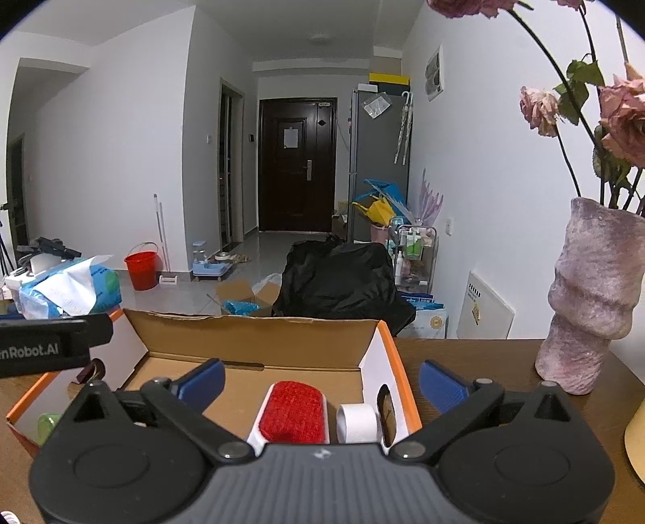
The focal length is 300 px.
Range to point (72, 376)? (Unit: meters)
Approx. 0.240m
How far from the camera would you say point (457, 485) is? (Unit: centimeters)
Approx. 4.2cm
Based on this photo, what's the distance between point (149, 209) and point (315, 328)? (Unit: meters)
Approx. 2.638m
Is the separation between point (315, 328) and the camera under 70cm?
Yes
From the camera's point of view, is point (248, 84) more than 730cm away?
No
